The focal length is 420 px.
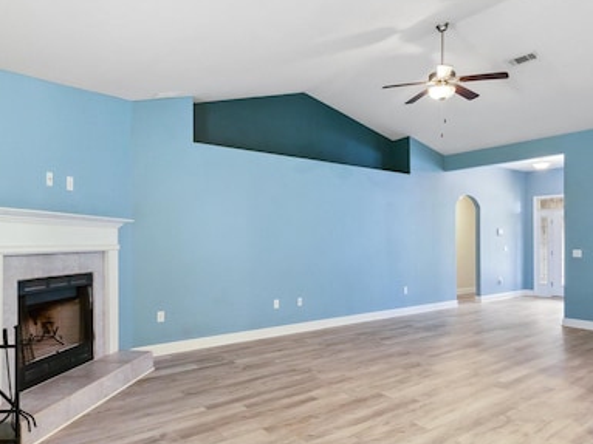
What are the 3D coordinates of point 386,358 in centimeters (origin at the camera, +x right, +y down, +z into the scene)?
(95, 146, 448)

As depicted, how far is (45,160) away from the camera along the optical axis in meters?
3.50

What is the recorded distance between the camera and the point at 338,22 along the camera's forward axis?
11.7 ft

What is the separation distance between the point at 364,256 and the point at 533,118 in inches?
119

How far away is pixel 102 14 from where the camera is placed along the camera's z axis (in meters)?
2.73

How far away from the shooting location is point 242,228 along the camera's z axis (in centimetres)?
527

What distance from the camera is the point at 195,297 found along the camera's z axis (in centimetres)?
483

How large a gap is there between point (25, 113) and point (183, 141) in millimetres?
1654

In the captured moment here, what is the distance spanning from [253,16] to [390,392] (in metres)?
3.11

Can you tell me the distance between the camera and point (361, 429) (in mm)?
2775

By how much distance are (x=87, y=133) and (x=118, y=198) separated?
69 cm

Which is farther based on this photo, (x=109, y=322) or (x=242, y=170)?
(x=242, y=170)

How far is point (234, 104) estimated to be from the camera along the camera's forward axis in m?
5.63

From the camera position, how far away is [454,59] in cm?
491

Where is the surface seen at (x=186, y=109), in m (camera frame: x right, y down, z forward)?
(-1.23, -1.26, 4.78)

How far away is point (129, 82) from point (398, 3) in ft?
8.01

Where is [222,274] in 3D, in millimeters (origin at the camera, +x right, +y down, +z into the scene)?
(-895, 636, 5055)

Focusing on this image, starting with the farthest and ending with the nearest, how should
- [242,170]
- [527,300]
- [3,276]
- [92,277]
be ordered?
1. [527,300]
2. [242,170]
3. [92,277]
4. [3,276]

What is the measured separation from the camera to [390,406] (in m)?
3.16

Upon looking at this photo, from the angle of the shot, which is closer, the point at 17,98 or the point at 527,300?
the point at 17,98

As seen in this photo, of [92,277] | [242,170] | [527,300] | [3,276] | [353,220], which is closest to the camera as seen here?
[3,276]

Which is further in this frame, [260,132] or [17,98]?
[260,132]

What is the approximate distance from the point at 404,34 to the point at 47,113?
3347mm
